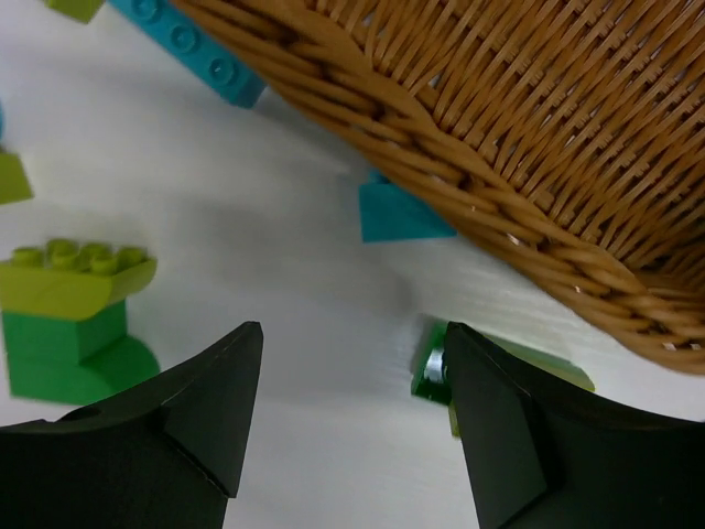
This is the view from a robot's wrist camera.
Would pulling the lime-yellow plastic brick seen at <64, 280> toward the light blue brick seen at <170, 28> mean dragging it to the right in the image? Yes.
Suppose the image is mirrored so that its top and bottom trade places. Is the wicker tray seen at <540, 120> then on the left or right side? Right.
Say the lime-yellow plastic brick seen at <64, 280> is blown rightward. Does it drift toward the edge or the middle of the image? The middle.
